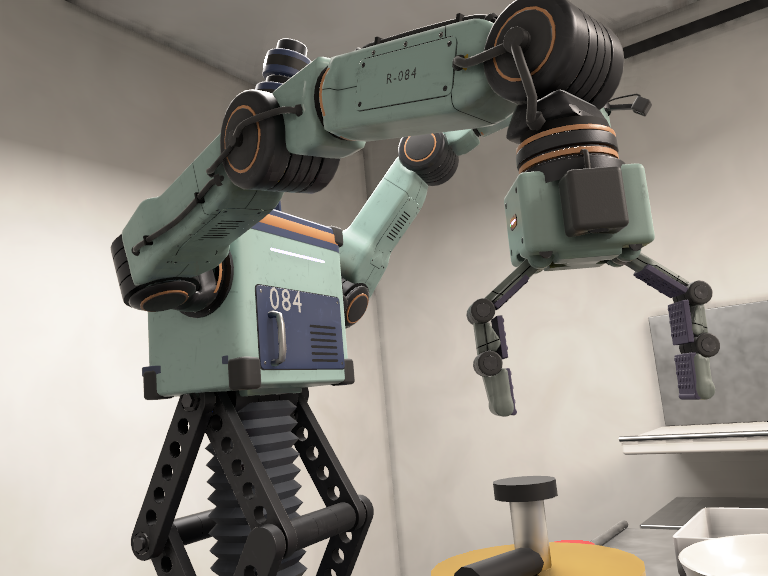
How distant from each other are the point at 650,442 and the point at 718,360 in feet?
2.103

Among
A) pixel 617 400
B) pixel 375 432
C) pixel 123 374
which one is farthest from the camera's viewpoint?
pixel 375 432

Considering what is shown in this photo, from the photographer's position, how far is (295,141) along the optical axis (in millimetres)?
599

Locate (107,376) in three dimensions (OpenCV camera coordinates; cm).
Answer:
(-97.9, 31.3, 232.4)

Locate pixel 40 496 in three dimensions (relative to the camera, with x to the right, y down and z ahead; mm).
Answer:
(-1084, 658, 2072)

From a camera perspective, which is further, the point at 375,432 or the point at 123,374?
the point at 375,432

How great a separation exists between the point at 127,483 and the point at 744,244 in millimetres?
2533

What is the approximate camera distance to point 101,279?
2370mm

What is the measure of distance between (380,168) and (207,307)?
2.930 meters

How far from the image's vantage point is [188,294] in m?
0.886

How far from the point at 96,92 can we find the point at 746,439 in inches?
101.28

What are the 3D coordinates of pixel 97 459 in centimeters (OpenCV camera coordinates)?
(-97.8, 58.6, 224.3)

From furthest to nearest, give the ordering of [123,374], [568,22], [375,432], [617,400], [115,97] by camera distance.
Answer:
[375,432] → [617,400] → [115,97] → [123,374] → [568,22]

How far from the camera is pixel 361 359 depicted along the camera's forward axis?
351.4 centimetres

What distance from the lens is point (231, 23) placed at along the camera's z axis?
268.4 centimetres

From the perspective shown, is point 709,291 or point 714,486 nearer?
point 709,291

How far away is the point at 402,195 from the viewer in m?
1.225

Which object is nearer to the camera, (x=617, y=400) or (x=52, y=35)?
(x=52, y=35)

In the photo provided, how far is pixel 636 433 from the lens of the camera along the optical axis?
9.287 feet

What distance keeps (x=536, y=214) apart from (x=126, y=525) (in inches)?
90.81

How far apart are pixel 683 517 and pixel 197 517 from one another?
1.854 m

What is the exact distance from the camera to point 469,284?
337.2 cm

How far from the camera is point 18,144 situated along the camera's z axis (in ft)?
7.247
